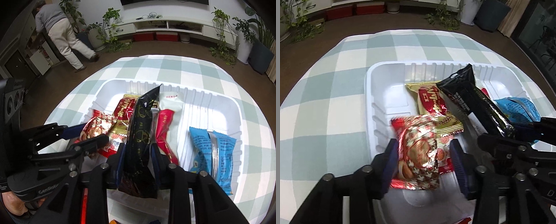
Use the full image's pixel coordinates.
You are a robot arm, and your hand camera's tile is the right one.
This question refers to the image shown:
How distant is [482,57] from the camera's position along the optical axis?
29.6 centimetres

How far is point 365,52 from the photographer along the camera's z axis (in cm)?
22.9

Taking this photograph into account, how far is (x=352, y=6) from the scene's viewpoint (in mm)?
1141

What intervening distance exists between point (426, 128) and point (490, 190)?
0.09m

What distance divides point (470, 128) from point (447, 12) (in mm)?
1695

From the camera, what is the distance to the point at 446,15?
135.5 centimetres

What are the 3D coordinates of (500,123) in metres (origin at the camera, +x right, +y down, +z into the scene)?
(0.089, 0.013, 0.131)

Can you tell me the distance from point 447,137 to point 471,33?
69.08 inches

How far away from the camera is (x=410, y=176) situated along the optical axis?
0.419 feet

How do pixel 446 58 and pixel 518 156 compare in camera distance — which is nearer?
pixel 518 156

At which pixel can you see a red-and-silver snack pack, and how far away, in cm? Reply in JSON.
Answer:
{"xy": [419, 154], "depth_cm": 12.9}

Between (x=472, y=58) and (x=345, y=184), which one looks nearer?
(x=345, y=184)

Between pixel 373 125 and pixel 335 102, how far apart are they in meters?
0.08

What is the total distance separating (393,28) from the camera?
3.841ft

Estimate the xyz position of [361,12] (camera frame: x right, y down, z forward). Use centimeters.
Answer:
(-70.4, -119.7, 125.0)

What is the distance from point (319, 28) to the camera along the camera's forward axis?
106.2cm

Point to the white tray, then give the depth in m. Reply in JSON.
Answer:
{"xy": [374, 81], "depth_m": 0.173}

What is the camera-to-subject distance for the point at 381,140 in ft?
0.43

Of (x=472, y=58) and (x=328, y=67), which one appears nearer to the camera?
(x=328, y=67)
